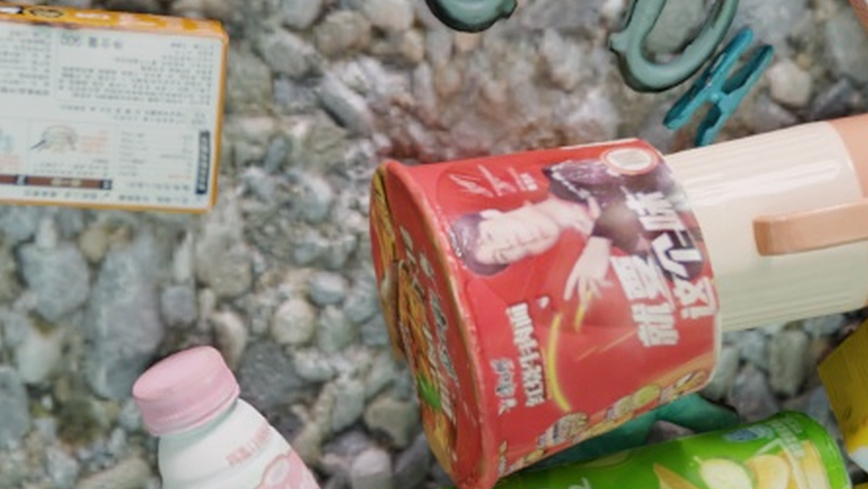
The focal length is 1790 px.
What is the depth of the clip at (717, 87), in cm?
76.5
